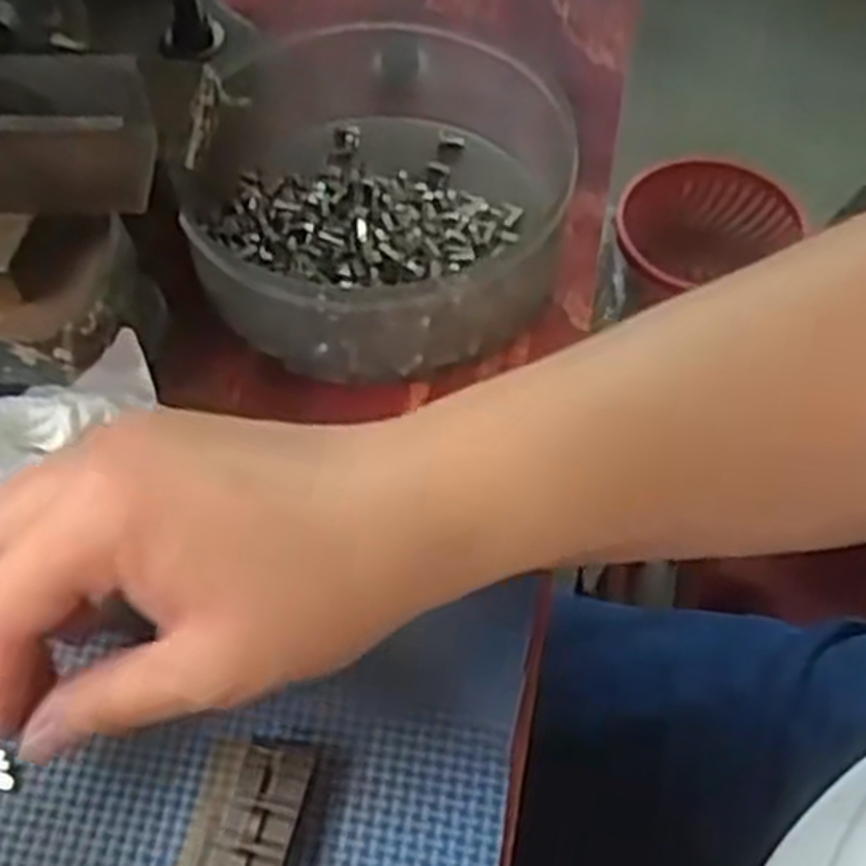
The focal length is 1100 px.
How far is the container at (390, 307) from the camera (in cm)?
39.6
